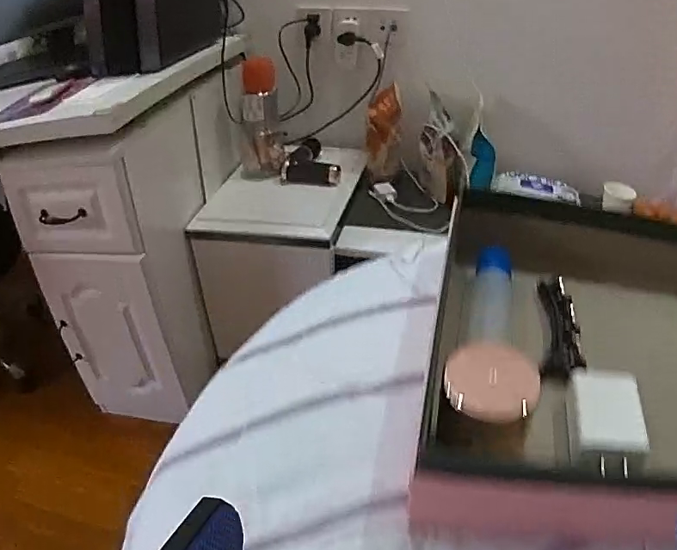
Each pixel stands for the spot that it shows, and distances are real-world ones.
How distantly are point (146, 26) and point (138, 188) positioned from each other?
0.988ft

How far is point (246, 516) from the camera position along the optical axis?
0.748ft

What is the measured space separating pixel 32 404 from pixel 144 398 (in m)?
0.414

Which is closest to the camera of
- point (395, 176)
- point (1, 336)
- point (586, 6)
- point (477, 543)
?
point (477, 543)

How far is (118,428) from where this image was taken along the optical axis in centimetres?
115.3

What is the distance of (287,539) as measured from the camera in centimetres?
21.8

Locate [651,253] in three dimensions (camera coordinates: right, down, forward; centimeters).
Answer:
(23.2, -2.2, 34.9)

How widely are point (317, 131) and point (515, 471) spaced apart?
1135 millimetres

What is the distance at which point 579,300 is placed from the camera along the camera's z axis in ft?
1.135

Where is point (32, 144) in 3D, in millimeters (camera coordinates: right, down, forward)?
(-528, -233, 774)

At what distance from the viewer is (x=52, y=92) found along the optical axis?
2.878ft

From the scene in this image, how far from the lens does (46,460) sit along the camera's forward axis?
42.60 inches

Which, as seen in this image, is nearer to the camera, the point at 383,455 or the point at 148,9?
the point at 383,455

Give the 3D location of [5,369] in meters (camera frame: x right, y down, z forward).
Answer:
(-0.929, 0.211, 1.230)

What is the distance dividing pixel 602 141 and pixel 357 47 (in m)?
0.588

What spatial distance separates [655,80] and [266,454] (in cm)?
113.2

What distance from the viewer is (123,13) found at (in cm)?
83.1

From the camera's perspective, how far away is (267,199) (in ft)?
3.505

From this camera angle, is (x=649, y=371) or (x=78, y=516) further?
(x=78, y=516)

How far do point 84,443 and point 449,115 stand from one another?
1.127 m

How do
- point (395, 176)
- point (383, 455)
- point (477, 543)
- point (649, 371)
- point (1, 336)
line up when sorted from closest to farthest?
1. point (477, 543)
2. point (383, 455)
3. point (649, 371)
4. point (395, 176)
5. point (1, 336)

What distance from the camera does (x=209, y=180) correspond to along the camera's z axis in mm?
1087
